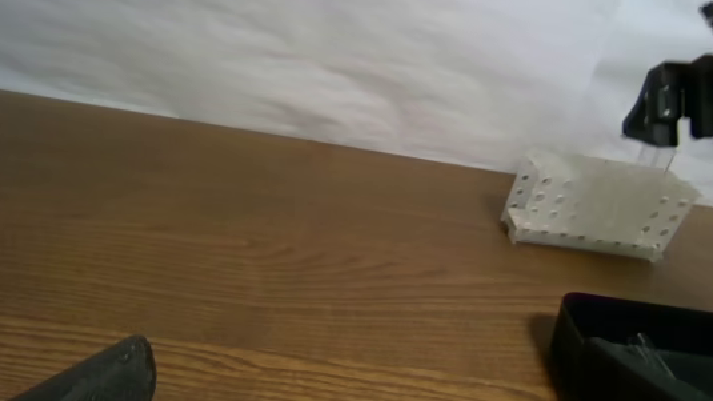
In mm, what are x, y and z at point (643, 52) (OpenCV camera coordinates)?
(376, -194, 560)

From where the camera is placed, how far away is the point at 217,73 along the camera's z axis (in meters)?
0.592

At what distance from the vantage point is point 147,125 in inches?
23.22

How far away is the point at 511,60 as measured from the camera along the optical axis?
0.571 m

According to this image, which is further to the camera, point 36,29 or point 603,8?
point 36,29

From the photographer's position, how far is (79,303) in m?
0.317

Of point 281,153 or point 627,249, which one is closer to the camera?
point 627,249

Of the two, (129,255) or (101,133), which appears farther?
(101,133)

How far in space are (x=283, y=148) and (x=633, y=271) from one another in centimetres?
45.3

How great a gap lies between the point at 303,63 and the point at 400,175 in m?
0.199

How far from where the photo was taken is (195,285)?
35.1cm

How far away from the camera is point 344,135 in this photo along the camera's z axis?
2.071 ft

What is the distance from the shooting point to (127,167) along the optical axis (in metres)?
0.491

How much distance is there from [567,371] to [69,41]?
2.265ft

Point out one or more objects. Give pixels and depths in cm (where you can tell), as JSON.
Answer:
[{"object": "rack", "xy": [599, 204], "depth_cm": 46.3}, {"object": "tray", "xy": [584, 351]}]

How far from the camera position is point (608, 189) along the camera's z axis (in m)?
0.455

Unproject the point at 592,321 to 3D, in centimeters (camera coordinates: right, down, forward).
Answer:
(19.4, 10.0, 35.0)

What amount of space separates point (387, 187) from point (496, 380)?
28.5 centimetres
